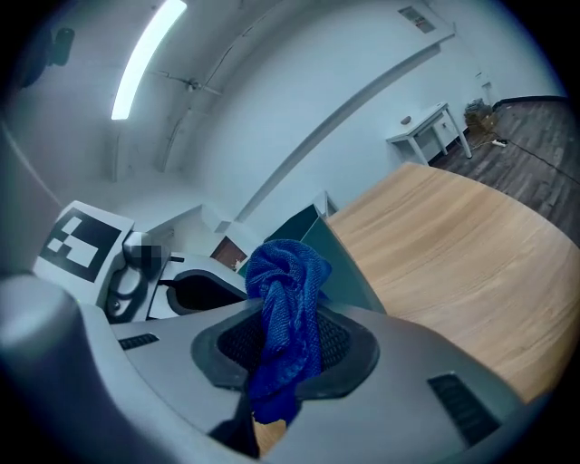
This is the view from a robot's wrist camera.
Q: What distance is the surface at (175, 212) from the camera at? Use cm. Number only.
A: 195.4
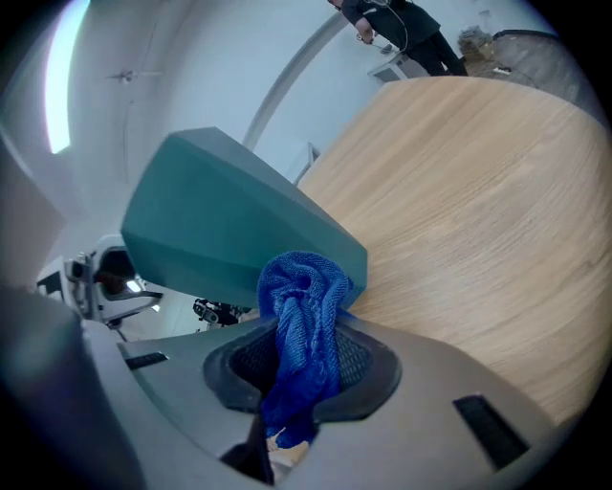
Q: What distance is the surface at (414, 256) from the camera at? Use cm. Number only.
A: 16.8
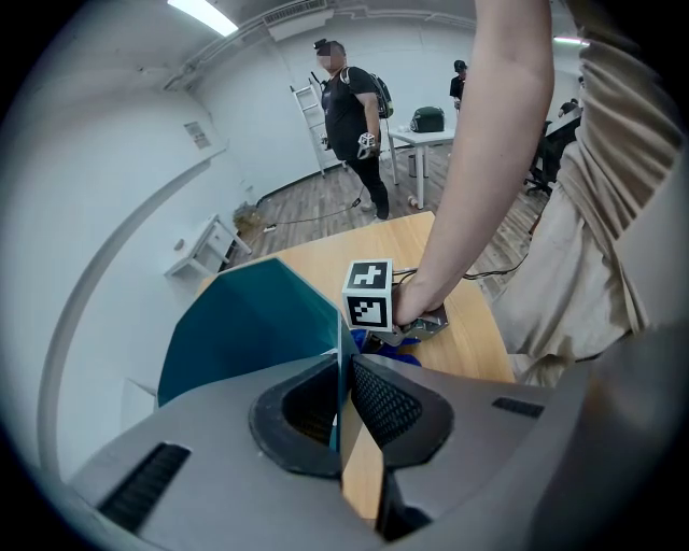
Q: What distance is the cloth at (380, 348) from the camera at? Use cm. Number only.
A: 28.6
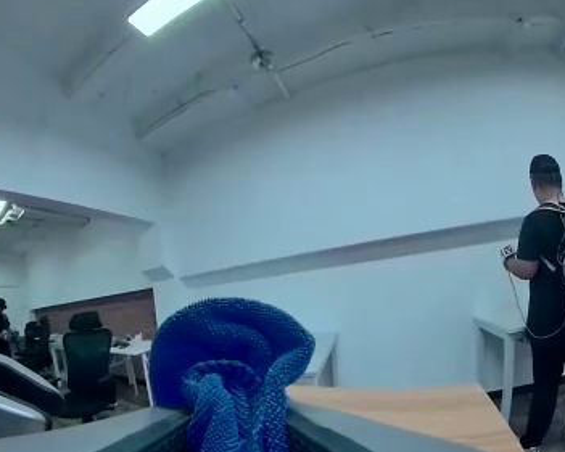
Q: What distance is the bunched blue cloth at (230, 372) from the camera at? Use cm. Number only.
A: 7.5
